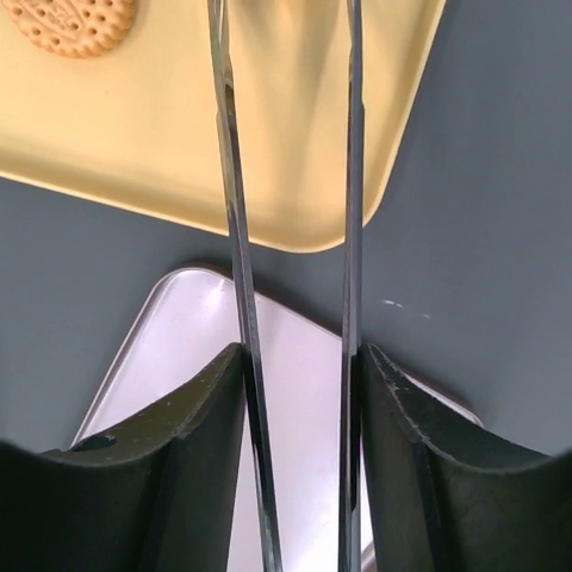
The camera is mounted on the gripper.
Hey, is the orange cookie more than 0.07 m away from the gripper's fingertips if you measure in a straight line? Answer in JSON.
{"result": true}
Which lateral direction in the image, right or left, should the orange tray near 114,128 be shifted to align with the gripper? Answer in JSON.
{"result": "right"}
